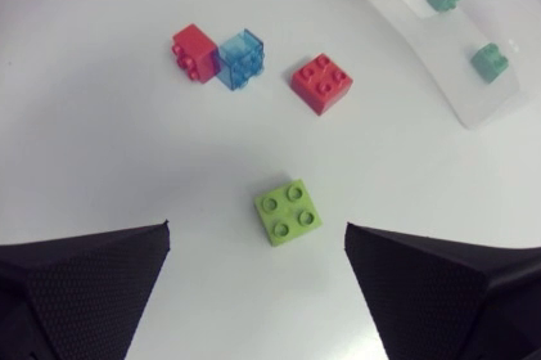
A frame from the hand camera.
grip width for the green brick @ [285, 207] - 32mm
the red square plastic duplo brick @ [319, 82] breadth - 33mm
